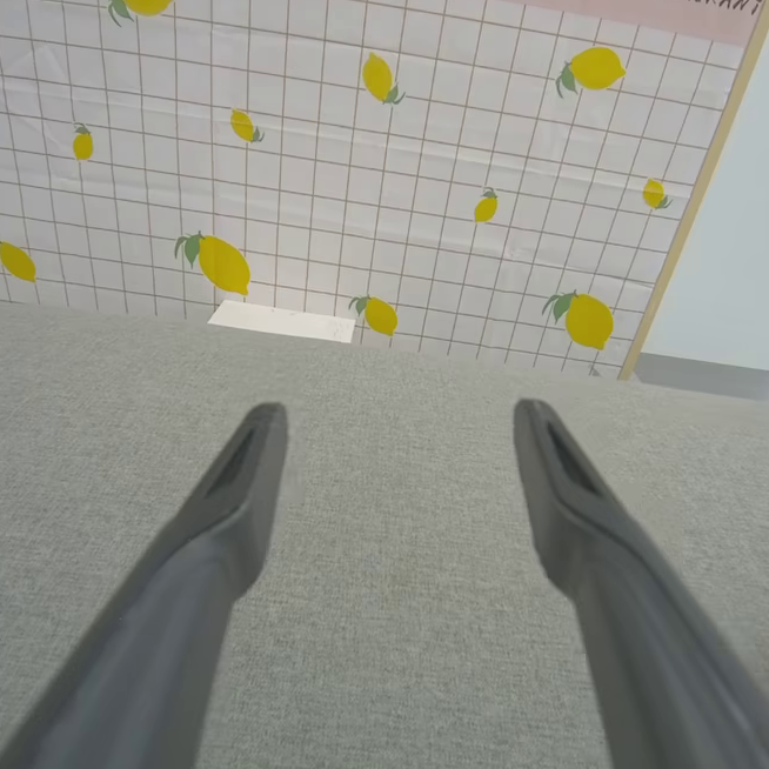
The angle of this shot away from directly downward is 59 degrees.
